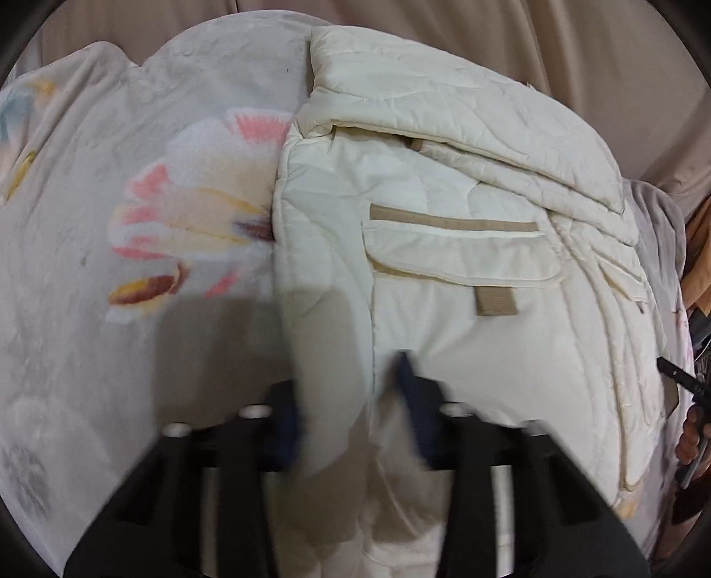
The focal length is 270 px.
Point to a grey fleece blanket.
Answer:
(133, 311)

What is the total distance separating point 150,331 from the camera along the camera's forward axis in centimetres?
11.3

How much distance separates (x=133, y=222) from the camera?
0.141 metres

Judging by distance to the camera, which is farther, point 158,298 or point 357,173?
point 357,173

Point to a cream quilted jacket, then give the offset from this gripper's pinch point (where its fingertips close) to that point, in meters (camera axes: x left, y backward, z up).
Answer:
(444, 347), offset (-0.051, -0.011, 0.003)

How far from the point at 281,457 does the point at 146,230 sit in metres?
0.164

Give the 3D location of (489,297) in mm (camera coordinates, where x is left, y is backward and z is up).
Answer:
(-86, -157, -5)

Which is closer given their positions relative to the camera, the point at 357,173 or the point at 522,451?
the point at 522,451

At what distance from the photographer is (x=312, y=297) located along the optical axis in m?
0.118

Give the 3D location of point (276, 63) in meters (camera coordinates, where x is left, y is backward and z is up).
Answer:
(0.088, -0.224, 0.259)

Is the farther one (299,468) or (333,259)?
(333,259)

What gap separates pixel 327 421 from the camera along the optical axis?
96 millimetres

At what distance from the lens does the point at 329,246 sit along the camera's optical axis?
0.444 ft

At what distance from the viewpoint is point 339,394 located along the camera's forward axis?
101 mm

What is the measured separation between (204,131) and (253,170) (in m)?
0.074

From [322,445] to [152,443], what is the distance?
3.25 inches

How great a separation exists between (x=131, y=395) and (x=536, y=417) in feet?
0.748

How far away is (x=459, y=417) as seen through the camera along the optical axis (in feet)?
0.244

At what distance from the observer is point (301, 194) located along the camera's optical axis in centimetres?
15.1
